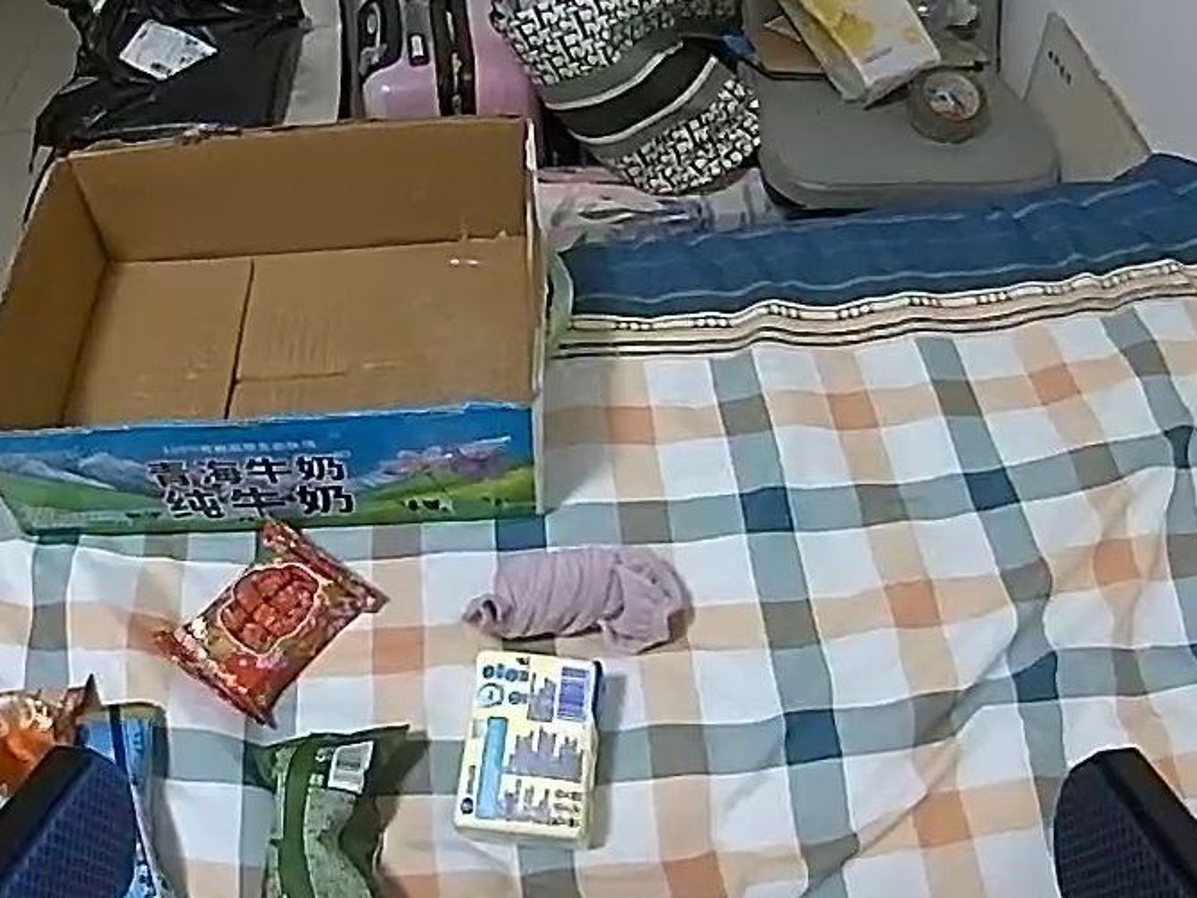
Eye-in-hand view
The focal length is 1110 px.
<question>In this frame rotated by 180 degrees, is the yellow-blue tissue pack to the right or left of the orange panda packet at pixel (x=13, y=733)?
a. right
b. left</question>
<answer>b.</answer>
<question>A guess about which side of the green packet at pixel (x=330, y=846) the orange panda packet at pixel (x=13, y=733) is on turned out correct. Which side was guessed, left or right?
a. left
b. right</question>
<answer>a.</answer>
<question>Looking from the camera, should the label 'the green packet at pixel (x=330, y=846) is on the right of the yellow-blue tissue pack' be rejected?
a. no
b. yes</question>
<answer>b.</answer>
<question>If the red snack packet at pixel (x=267, y=617) swapped spots with whatever lies at the centre of the frame, would the centre item head right or left?
a. left
b. right</question>
<answer>a.</answer>
